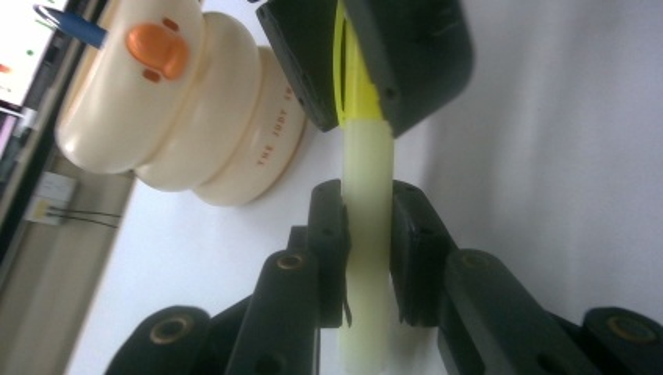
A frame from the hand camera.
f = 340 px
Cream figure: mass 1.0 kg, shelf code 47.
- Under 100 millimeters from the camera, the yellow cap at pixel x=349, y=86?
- Yes
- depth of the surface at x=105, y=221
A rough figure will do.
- 1293 millimeters
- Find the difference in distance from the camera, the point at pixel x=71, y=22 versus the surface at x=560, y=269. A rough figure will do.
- 81 millimeters
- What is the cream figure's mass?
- 1.0 kg
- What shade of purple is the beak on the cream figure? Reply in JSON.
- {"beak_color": "orange", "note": "the beak is not purple"}
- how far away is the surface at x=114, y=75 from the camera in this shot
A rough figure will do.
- 129 millimeters
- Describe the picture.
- Black gripper fingers hold a pale stick with a yellow end above a whitish surface, with a rounded cream figure with an orange beak nearby.
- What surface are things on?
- They are on a plain, whitish surface.
